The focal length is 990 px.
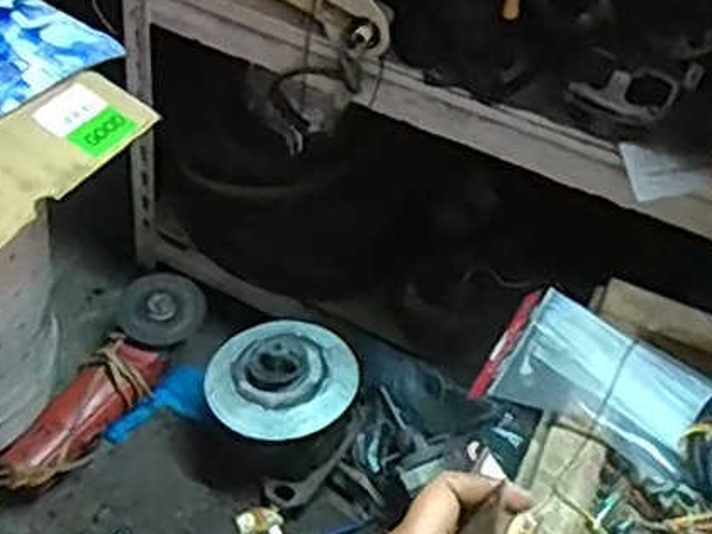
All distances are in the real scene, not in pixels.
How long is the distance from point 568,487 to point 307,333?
414 mm

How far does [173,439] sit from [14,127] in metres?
0.453

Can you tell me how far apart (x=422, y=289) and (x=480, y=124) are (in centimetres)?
23.8

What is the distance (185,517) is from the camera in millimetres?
993

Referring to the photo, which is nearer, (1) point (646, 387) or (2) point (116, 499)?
(1) point (646, 387)

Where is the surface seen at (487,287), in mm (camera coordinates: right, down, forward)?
(134, 21, 1038)

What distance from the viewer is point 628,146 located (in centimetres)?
82.1

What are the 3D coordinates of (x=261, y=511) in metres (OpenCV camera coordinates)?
(-0.095, 0.247, 1.000)

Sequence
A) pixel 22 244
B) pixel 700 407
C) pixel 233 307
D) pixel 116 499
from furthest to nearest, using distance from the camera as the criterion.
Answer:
pixel 233 307, pixel 116 499, pixel 22 244, pixel 700 407

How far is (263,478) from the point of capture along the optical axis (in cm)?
101.1

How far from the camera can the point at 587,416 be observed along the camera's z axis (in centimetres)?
71.1

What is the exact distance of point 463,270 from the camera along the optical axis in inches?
40.73

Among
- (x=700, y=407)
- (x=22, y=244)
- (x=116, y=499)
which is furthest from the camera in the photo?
(x=116, y=499)

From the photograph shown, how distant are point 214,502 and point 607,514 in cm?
44.4

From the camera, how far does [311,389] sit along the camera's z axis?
97.5 centimetres

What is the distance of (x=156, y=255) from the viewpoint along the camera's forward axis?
1195 mm

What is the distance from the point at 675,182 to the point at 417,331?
0.354m

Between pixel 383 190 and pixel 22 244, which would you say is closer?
pixel 22 244

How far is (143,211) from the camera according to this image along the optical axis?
1153 mm

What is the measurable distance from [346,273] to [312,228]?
7.5 cm

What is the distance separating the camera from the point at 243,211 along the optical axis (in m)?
1.132

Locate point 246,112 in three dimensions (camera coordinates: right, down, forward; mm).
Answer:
(-114, -161, 1027)

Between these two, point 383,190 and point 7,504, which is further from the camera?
point 383,190
